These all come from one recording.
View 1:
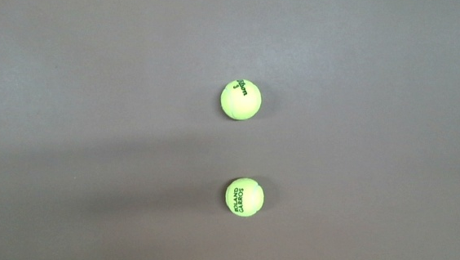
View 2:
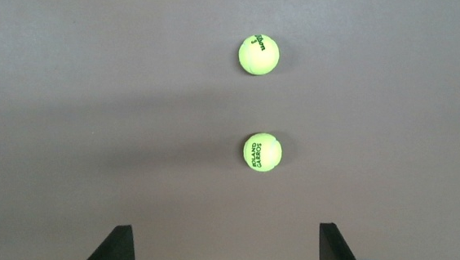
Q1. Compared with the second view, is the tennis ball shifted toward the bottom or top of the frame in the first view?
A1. bottom

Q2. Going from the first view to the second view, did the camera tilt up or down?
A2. down

